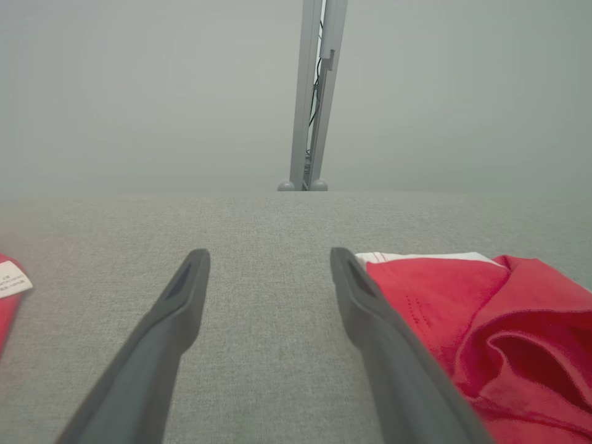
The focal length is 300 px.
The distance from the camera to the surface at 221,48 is 20.8 in.
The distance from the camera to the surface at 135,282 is 9.1 in.
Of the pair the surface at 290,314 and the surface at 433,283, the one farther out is the surface at 290,314.
